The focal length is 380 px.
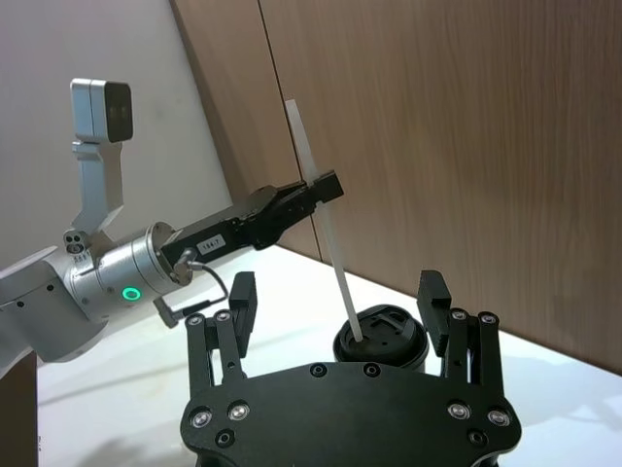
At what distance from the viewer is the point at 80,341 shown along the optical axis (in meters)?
0.312

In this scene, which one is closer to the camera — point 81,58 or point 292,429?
point 292,429

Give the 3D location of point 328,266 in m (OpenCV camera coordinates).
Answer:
(0.031, 0.065, 0.757)

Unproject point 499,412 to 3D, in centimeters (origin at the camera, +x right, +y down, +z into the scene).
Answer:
(5.2, 5.0, 10.6)

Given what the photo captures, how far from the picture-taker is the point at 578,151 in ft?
1.063

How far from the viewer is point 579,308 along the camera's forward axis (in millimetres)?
374

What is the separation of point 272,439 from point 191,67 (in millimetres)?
968

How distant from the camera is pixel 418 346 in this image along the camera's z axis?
0.341 m

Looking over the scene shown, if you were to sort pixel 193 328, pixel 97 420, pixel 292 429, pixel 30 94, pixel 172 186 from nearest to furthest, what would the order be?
pixel 292 429 → pixel 193 328 → pixel 97 420 → pixel 30 94 → pixel 172 186

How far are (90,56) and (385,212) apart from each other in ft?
2.323

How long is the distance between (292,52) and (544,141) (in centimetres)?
39.4

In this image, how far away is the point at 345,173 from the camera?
594 millimetres

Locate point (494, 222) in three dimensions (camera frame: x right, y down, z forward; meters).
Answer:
(0.197, -0.012, 0.415)

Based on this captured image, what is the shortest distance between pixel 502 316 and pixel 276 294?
389mm

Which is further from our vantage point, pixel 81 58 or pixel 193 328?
pixel 81 58

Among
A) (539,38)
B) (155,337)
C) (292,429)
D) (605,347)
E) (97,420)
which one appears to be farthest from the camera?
(155,337)

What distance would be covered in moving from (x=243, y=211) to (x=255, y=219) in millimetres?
20

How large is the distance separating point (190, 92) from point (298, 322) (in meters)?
0.638

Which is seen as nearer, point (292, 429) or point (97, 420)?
point (292, 429)

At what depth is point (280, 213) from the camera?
10.94 inches

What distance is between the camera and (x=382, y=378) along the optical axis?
0.116 metres

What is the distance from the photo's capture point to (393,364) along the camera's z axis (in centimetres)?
33.2

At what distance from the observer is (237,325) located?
0.153 metres
